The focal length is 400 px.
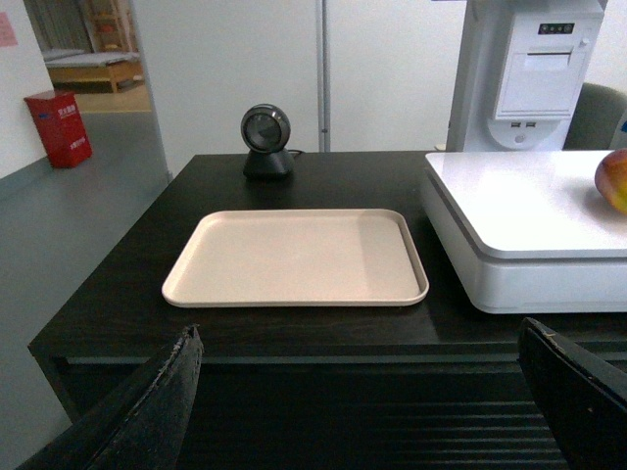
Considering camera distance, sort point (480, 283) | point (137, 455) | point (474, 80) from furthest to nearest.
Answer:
point (474, 80)
point (480, 283)
point (137, 455)

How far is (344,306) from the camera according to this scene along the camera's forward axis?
431mm

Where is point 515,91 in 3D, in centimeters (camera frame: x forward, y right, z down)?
(58.8, 29.0, -22.8)

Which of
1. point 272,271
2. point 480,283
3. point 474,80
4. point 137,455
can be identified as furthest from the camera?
point 474,80

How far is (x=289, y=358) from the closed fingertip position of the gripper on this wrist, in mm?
302

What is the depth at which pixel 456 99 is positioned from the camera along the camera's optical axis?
68.8 cm

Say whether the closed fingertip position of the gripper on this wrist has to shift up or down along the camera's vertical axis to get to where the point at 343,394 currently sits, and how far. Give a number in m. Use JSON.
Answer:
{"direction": "down", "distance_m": 0.129}

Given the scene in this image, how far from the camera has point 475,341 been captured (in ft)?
1.248

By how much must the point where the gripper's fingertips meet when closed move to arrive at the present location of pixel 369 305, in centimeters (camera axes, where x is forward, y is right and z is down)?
(32.6, 4.2, 4.5)

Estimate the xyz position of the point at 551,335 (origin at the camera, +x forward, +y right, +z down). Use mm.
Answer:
(89, 52, 21)

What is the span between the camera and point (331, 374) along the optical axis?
1.260ft

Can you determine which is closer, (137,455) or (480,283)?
(137,455)

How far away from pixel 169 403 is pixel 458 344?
353 millimetres

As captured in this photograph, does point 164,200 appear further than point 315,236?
Yes

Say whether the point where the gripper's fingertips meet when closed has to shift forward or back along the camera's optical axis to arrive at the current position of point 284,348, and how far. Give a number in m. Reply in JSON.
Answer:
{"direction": "forward", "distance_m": 0.286}

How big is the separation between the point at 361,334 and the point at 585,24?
53.5 centimetres

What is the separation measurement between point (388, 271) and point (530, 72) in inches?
14.81

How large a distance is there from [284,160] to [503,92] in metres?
0.388

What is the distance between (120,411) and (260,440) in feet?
1.299

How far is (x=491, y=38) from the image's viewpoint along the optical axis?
58.0 cm

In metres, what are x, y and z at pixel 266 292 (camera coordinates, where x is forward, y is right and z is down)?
(0.453, -0.064, 0.057)

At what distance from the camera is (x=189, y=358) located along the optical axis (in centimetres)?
8.6

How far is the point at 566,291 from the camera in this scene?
37.3 cm

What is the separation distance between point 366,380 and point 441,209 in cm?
23.4

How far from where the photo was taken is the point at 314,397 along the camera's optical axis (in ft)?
1.298

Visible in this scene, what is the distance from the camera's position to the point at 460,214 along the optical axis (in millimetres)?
427
